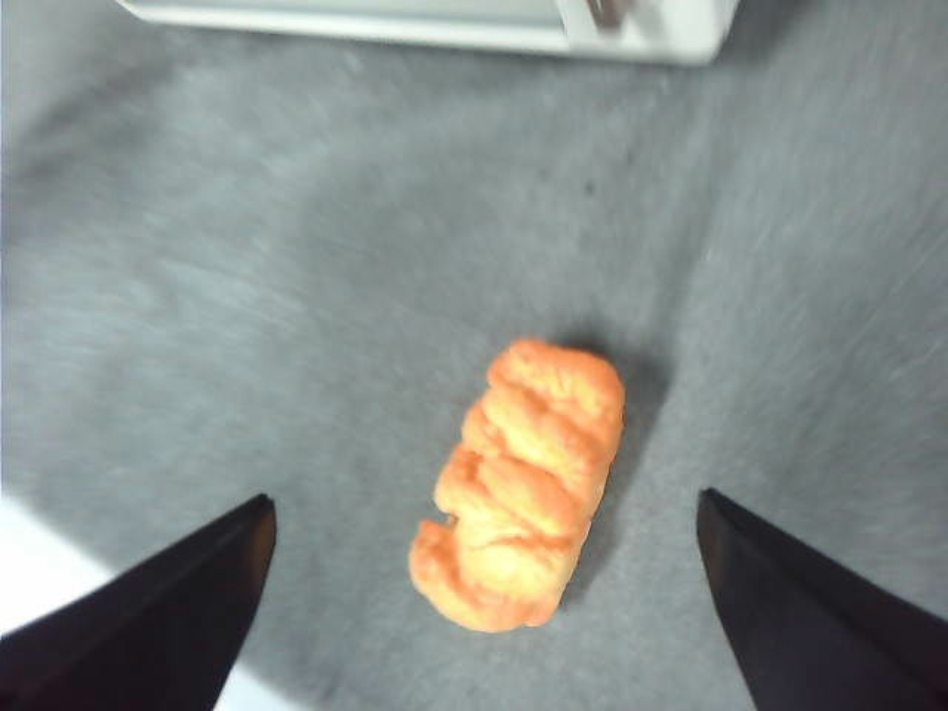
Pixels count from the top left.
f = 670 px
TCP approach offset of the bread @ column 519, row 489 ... 9.4 cm
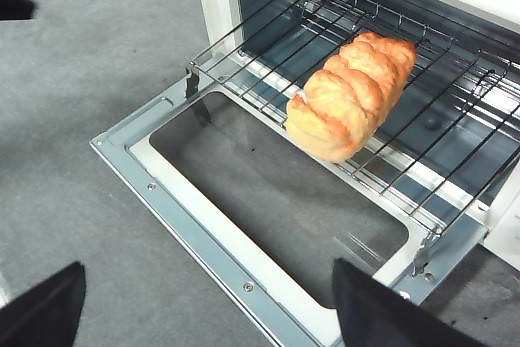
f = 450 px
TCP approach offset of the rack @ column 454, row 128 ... 27.4 cm
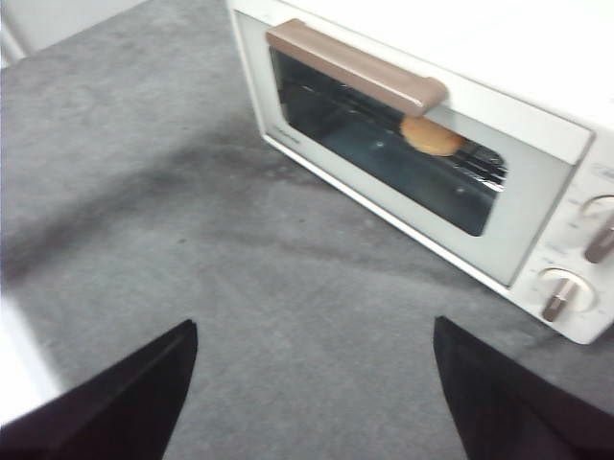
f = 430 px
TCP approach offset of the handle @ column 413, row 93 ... 15.6 cm
